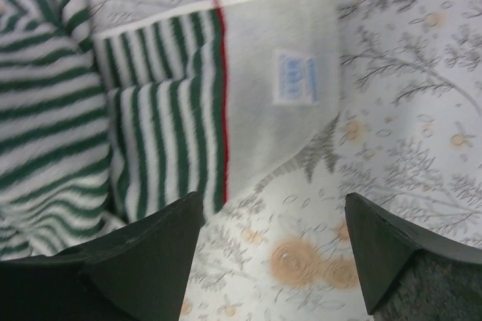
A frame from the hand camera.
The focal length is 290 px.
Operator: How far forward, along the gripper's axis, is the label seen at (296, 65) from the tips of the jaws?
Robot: 11.6 centimeters
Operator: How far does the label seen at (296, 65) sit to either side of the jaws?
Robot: right 1.7 centimeters
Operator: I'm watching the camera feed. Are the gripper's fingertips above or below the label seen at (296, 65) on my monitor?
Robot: below
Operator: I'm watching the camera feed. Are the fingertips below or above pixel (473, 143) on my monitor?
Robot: below
